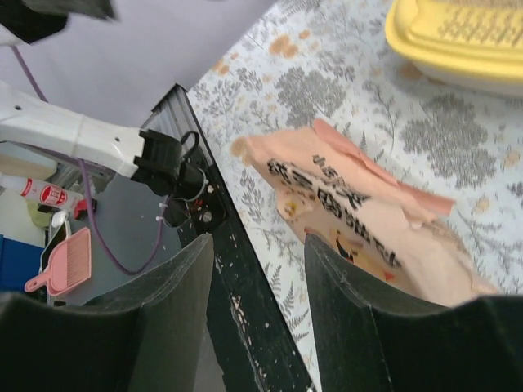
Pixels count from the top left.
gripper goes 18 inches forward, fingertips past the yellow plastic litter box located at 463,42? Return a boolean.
True

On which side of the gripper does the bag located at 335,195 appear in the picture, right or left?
right

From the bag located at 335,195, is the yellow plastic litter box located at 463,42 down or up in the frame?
up

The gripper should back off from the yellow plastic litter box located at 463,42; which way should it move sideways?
left

